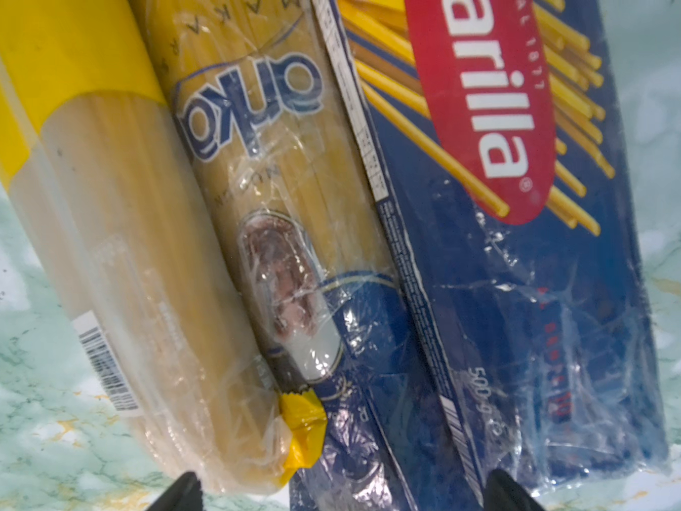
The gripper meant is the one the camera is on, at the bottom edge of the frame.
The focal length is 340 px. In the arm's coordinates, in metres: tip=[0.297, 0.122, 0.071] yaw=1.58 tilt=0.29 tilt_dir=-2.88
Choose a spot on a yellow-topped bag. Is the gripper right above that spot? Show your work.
Yellow-topped bag: pixel (80, 157)
Going straight down, the gripper lands at: (342, 441)
Offset right in the picture ≈ -0.069 m
Offset up in the picture ≈ 0.085 m
Picture right, in the arm's axes = (cos(yaw), sin(yaw)) = (cos(1.58), sin(1.58)) = (-0.009, 1.000)
Picture up, in the arm's axes = (-sin(yaw), cos(yaw)) = (-1.000, -0.009)
Move = offset right * picture right + offset up * picture up = -0.069 * (-0.009, 1.000) + 0.085 * (-1.000, -0.009) = (-0.084, -0.070) m
Goal = tip + move = (0.297, 0.122) + (-0.084, -0.070) = (0.213, 0.052) m
Length of the move = sqrt((-0.084)^2 + (-0.070)^2) = 0.109 m
Lined up (within 0.02 m)? 0.109 >= 0.02, so no
